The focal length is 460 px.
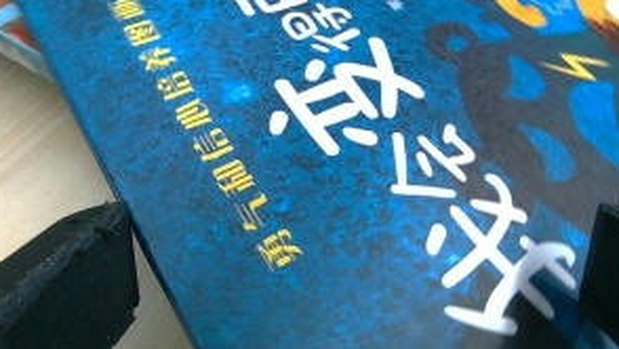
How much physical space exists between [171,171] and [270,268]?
0.092 ft

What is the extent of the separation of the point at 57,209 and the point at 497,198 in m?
0.121

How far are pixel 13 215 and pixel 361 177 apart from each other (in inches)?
4.10

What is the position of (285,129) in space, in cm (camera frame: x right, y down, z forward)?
(-0.5, -1.0, 9.9)

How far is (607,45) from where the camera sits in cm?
14.1

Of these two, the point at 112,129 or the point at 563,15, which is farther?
the point at 563,15

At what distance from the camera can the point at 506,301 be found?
8.7 centimetres

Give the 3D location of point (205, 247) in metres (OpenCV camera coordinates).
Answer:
(-0.019, 0.014, 0.085)

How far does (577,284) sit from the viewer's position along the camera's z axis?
0.091m

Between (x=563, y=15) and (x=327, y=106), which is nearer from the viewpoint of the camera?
(x=327, y=106)

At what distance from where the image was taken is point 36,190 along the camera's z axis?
138 mm

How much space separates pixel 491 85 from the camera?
11.8 centimetres

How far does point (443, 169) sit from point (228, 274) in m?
0.051

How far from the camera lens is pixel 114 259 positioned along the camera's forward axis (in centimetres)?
7.7

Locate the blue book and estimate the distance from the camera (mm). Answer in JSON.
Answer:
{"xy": [346, 146], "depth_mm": 99}

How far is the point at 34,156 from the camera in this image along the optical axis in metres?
0.143

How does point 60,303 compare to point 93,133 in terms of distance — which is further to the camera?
point 93,133

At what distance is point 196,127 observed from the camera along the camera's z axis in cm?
9.7
